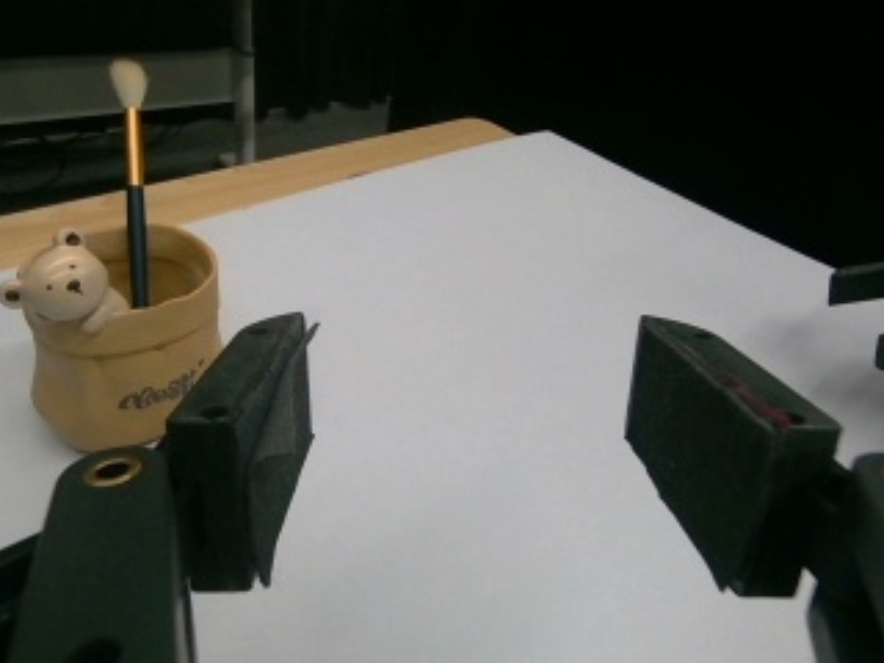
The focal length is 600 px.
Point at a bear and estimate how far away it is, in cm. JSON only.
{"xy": [59, 288], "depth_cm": 20.9}
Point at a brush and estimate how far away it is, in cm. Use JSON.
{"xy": [128, 78], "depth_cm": 26.5}
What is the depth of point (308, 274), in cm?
40.6
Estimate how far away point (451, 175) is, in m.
0.564
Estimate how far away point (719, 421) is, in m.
0.078
